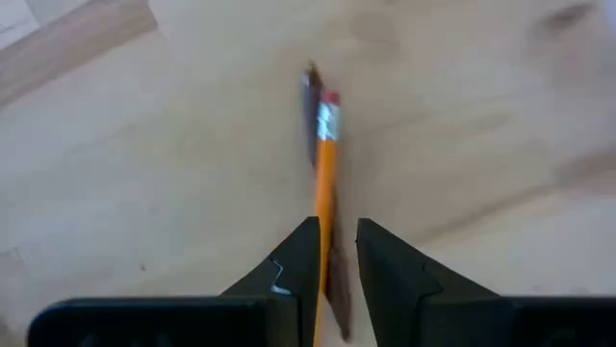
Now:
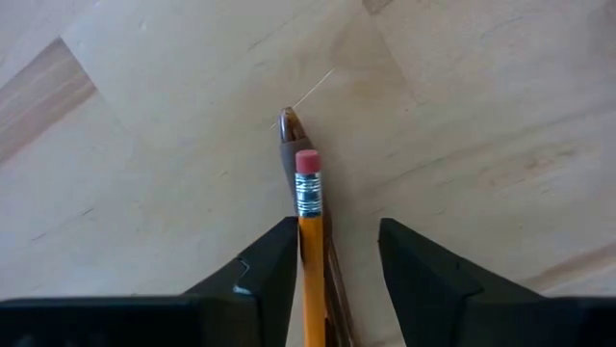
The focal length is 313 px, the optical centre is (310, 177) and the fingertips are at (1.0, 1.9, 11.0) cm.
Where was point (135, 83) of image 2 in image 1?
[192, 24]
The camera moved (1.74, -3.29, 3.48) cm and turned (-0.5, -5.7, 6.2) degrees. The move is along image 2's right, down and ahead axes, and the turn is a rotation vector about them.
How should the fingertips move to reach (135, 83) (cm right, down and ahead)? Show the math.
Match in image 1: (192, 24)
Lens distortion: small
Corrected for the turn = (192, 24) rotated by (0.5, 5.7, -6.2) degrees = (211, 37)
Shift in x = 211 - 135 = 76 px
Pixels from centre = 211 - 310 = -99 px
Depth = (focal length * move right - pixels from centre * move ahead) / shift = (313 * 1.74 - (-99) * 3.48) / 76 = (544.62 - (-344.52)) / 76 = 889.14 / 76 = 11.7 cm
Right of the camera = (x - centre x) * depth / focal length = (135 - 310) * 11.7 / 313 = -6.5 cm
Down from the camera = (y - centre y) * depth / focal length = (83 - 177) * 11.7 / 313 = -3.5 cm
Offset = (right, down, depth) - fingertips = (-6.5, -3.5, 11.7) - (1.0, 1.9, 11.0) = (-7.5, -5.4, 0.7) cm
Between the fingers? no
